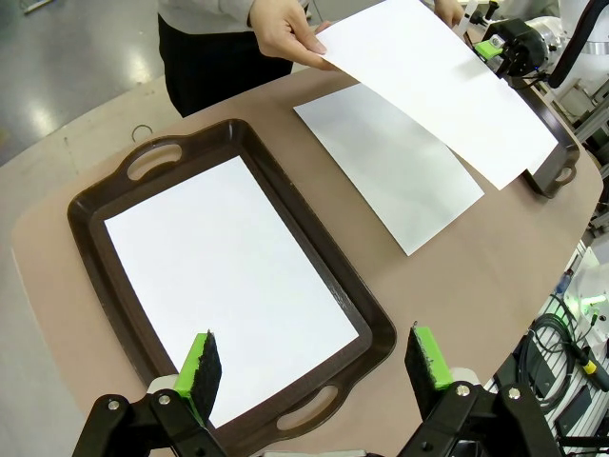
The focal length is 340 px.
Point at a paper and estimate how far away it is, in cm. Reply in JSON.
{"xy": [212, 261], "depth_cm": 42.1}
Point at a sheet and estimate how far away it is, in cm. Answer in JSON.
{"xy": [411, 180], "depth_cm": 52.8}
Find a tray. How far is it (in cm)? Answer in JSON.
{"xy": [207, 148], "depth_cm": 47.5}
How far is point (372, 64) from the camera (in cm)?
37.4
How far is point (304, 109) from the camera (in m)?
0.54
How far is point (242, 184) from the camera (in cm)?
46.6
